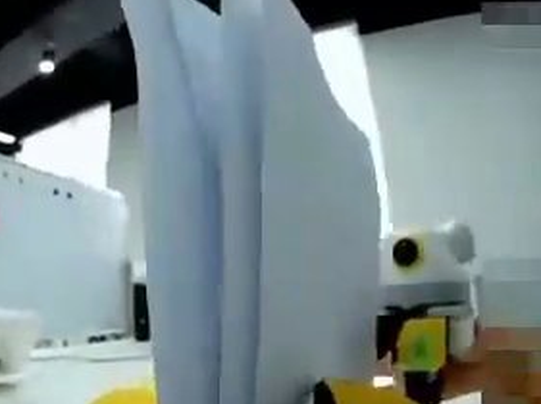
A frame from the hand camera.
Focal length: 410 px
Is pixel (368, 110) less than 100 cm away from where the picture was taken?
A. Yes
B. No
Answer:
B
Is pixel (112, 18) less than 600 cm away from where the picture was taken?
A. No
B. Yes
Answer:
B
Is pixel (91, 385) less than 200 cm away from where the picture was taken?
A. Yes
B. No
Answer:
A
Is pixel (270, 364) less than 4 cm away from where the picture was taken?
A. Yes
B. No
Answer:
B
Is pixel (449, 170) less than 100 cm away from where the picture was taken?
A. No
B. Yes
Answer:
A
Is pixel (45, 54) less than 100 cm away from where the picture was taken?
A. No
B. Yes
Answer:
A
